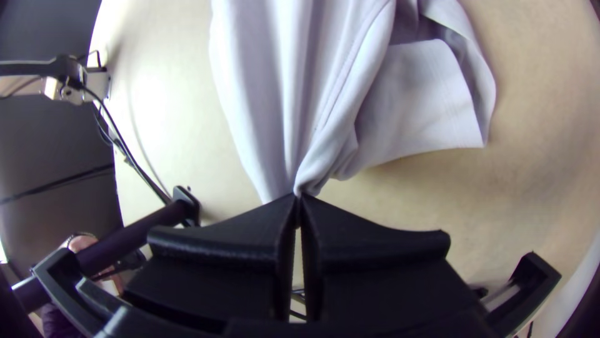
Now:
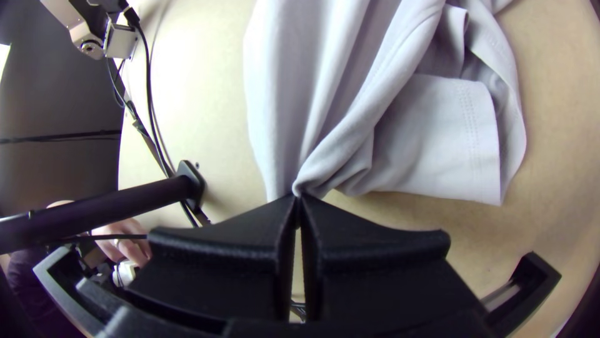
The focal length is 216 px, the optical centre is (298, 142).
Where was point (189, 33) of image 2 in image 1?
[156, 69]
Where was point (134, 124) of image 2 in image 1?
[125, 160]
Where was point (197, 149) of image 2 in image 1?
[186, 174]
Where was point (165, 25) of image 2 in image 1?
[135, 63]
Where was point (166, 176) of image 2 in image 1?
[164, 204]
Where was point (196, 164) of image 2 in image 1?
[188, 188]
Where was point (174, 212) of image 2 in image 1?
hidden
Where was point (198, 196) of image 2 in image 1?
[195, 215]
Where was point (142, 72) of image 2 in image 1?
[122, 111]
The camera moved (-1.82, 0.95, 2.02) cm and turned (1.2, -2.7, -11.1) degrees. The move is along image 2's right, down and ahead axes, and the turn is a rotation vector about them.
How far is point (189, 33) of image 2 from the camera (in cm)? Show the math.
In image 1: (156, 69)
Lens distortion: too large to triangulate
Depth: about 20.5 cm
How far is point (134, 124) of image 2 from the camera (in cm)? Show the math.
In image 1: (125, 160)
Lens distortion: too large to triangulate
Depth: about 27.3 cm
